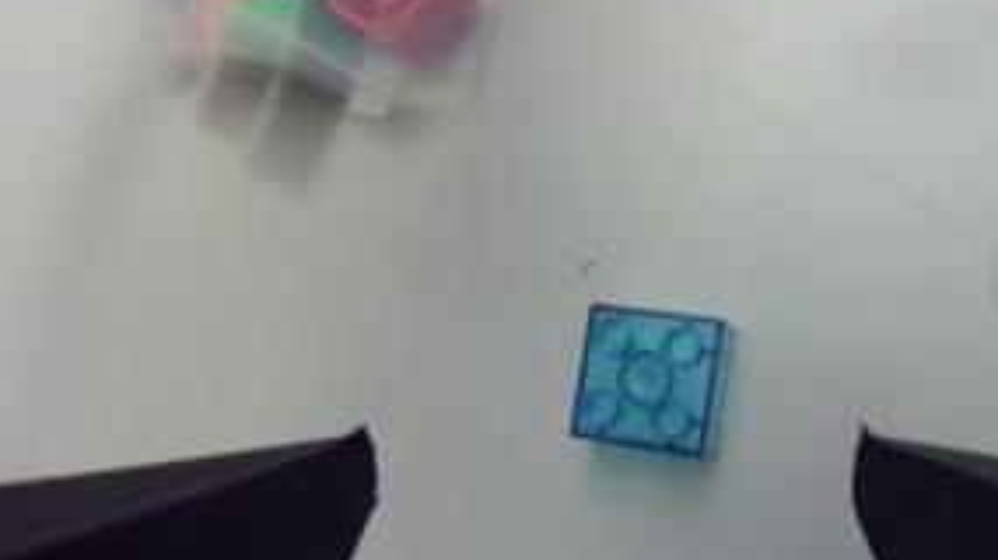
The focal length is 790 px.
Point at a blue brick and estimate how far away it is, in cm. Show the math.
Position in the image: (653, 379)
Edges: (577, 370), (723, 391)
Span in the image = √((723 − 577)² + (391 − 370)²) = 148 px
Real span ≈ 3.3 cm
Distance from the camera = focal length × real span / span in the image = 790 × 3.3 / 148 = 17.6 cm
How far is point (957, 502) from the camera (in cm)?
7.8
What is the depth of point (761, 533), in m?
0.179
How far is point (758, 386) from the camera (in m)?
0.187
